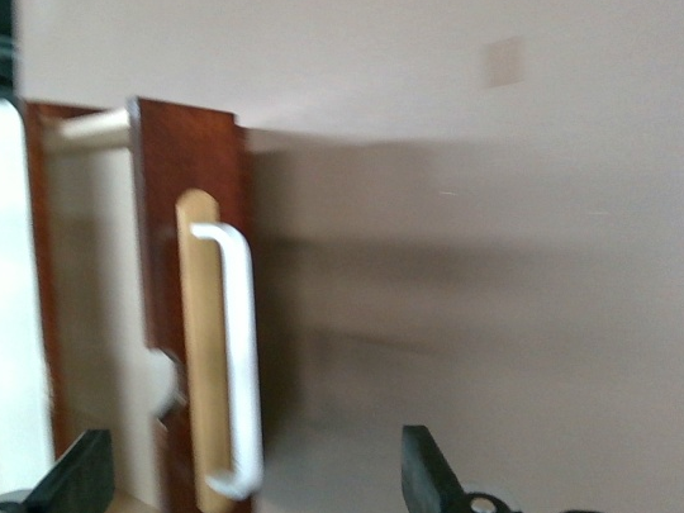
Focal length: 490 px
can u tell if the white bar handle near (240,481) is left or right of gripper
Left.
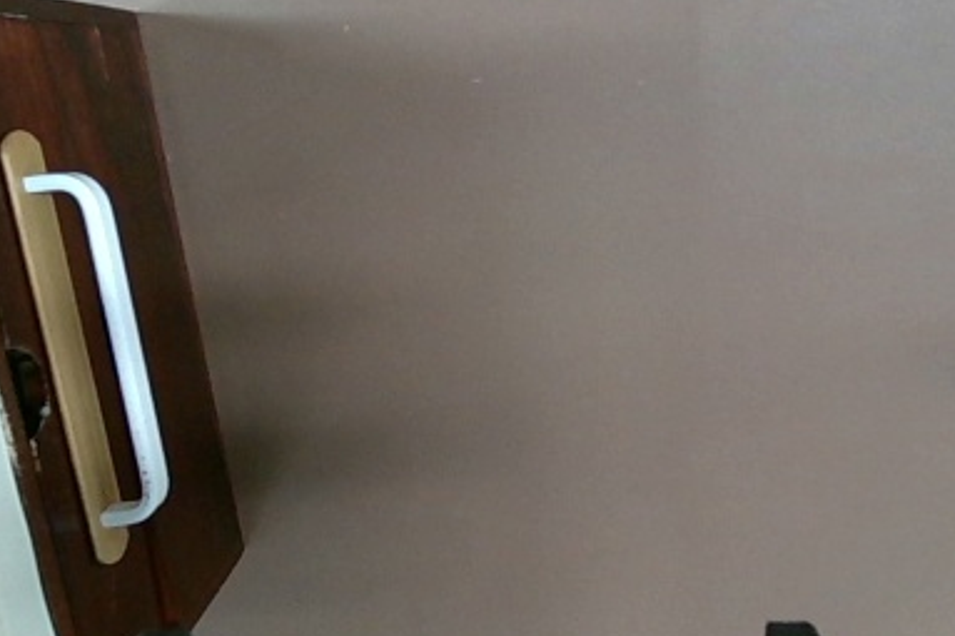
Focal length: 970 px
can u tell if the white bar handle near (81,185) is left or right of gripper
Left.
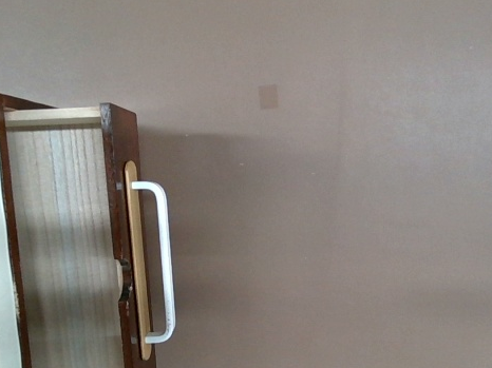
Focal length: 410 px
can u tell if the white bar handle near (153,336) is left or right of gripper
Left.
